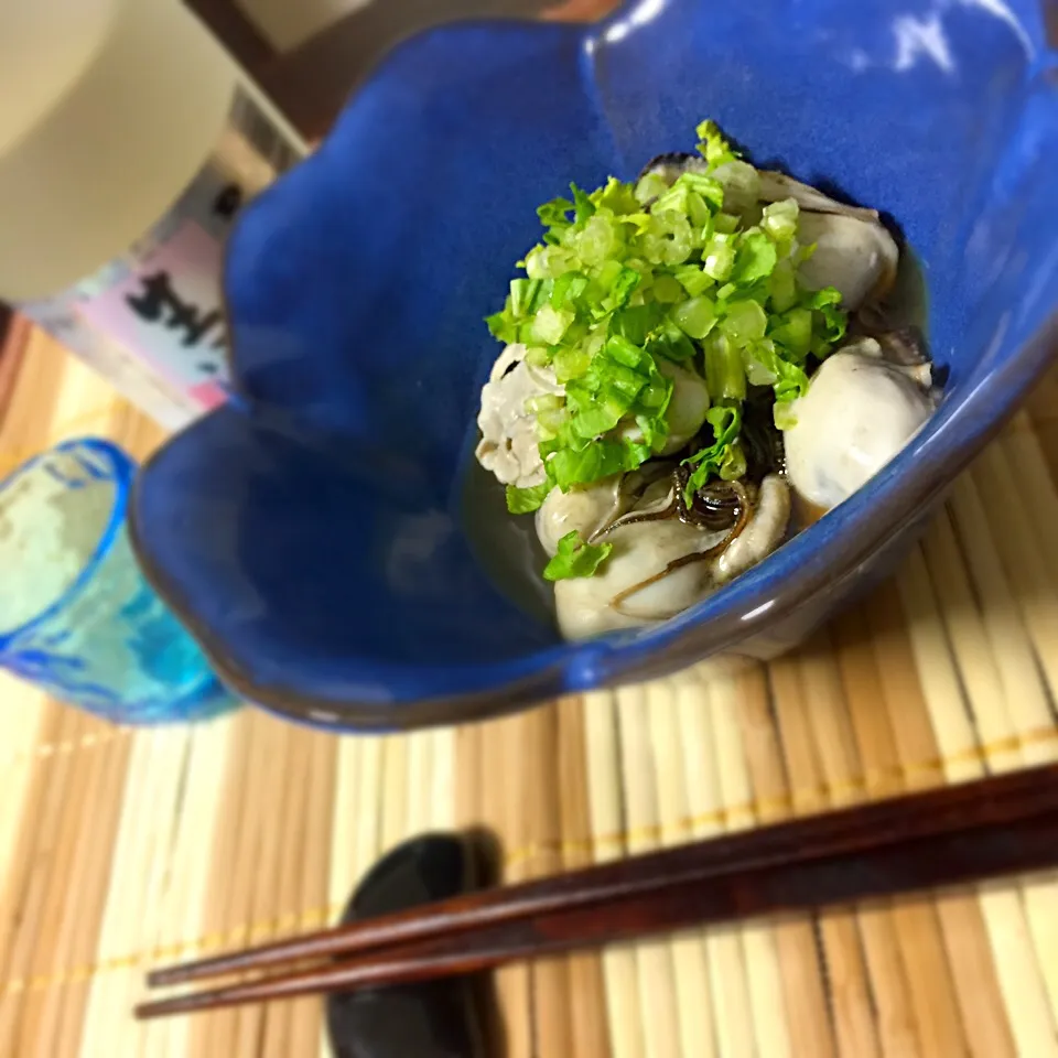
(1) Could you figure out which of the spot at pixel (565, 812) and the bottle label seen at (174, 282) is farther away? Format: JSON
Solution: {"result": "bottle label seen at (174, 282)"}
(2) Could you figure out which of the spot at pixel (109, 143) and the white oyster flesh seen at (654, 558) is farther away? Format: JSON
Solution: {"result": "spot at pixel (109, 143)"}
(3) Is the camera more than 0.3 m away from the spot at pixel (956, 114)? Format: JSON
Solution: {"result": false}
